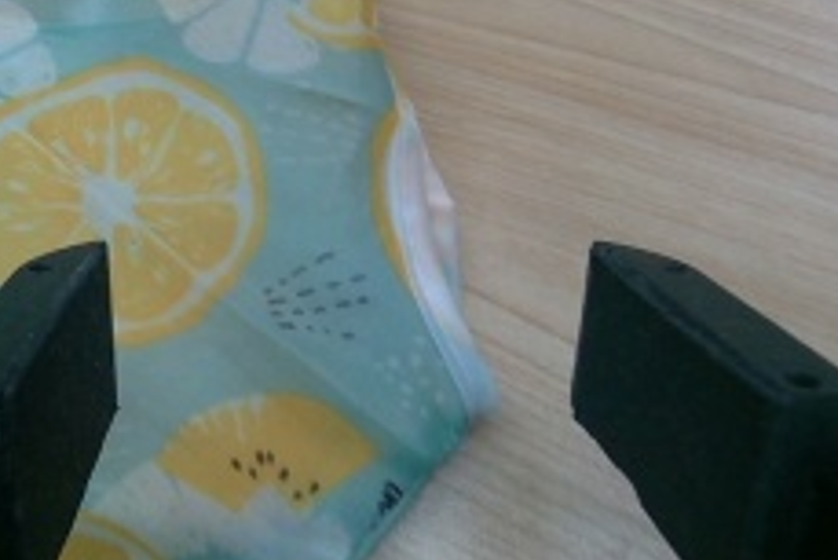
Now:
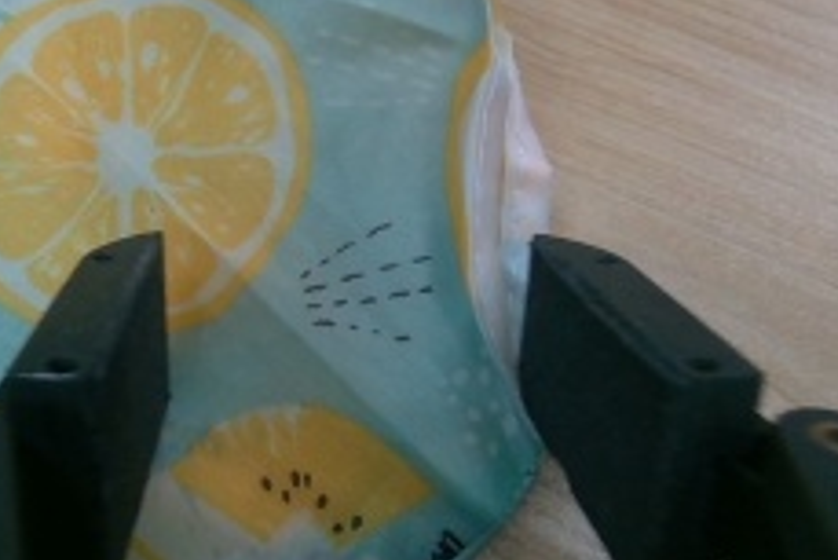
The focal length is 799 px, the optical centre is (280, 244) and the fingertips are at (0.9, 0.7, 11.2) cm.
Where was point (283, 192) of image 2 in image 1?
[246, 229]
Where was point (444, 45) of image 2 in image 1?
[362, 113]
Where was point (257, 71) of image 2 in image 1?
[222, 138]
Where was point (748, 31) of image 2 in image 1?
[592, 84]
